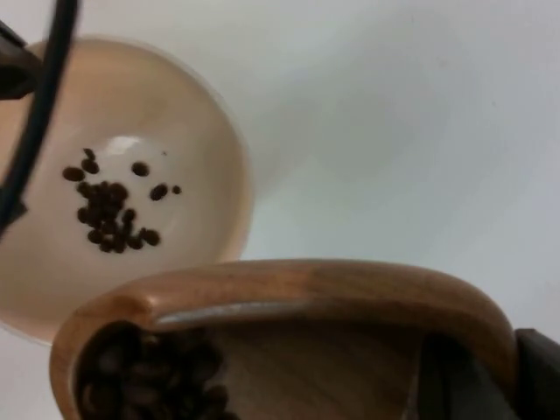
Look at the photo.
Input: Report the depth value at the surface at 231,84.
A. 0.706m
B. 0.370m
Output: B
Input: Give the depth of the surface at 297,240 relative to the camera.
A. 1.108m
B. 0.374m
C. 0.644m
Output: B
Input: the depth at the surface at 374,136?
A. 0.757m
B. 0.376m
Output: B
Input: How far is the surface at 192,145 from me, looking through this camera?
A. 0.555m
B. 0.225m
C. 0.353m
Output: C
